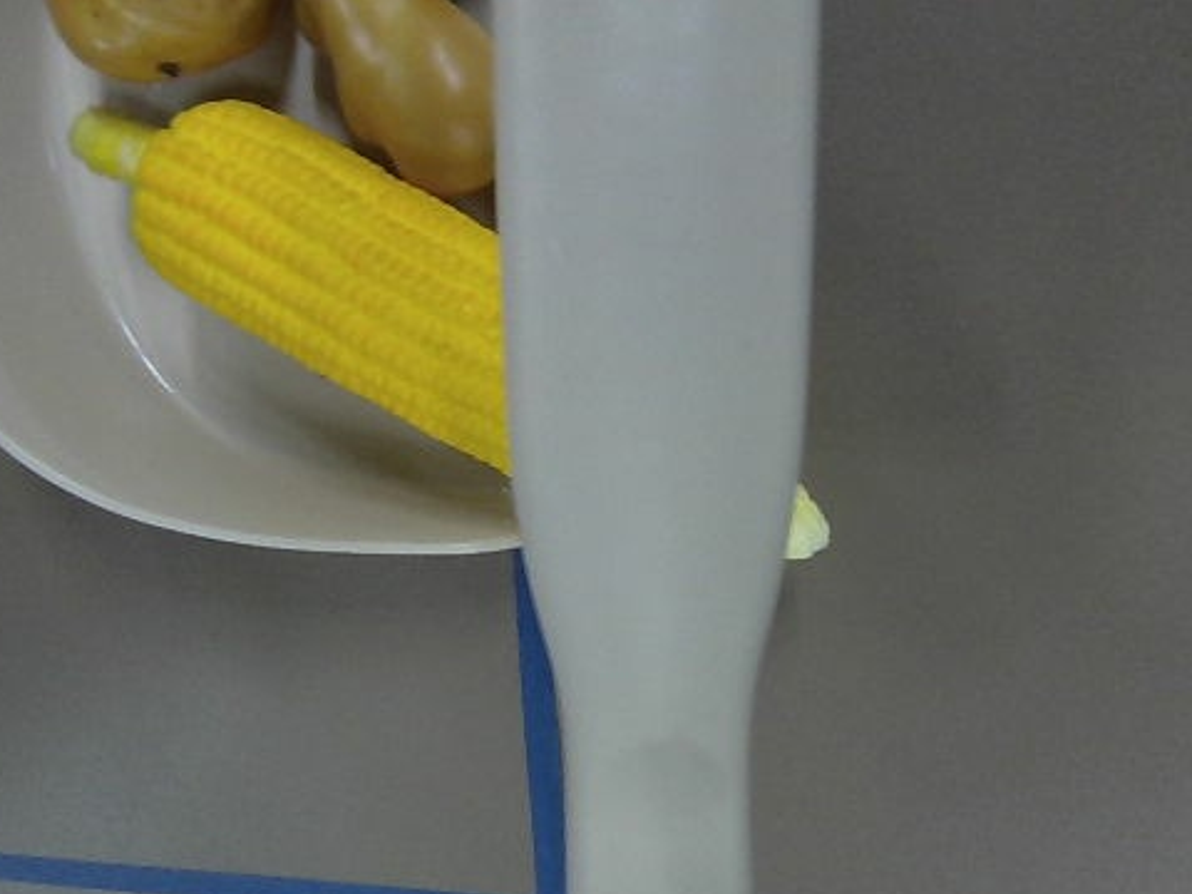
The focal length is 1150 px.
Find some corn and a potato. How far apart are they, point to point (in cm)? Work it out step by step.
Corn: pixel (264, 219), depth ≈ 26.5 cm
Potato: pixel (125, 36), depth ≈ 26.9 cm
Difference in the image plane ≈ 5.6 cm
Depth difference = 26.9 − 26.5 = 0.4 cm
Straight-line distance = √(difference in the image plane² + depth difference²) = √(5.6² + 0.4²) = 5.6 cm
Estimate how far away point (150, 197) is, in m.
0.28
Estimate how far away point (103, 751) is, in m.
0.38
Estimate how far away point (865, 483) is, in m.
0.28
